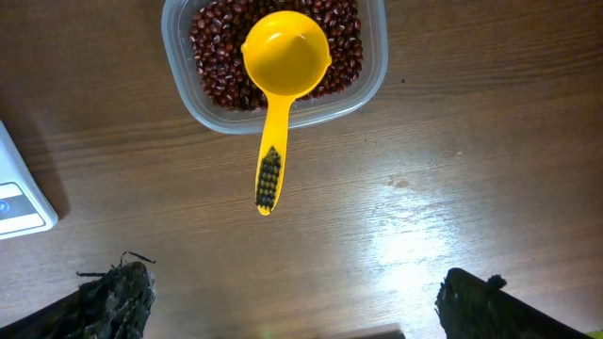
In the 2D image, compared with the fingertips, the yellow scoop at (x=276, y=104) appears higher.
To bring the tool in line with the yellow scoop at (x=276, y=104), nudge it left.
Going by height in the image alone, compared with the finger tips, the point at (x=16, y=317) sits lower.
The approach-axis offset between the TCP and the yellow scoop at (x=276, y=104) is 16.0 centimetres.
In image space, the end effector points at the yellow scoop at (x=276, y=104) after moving up.
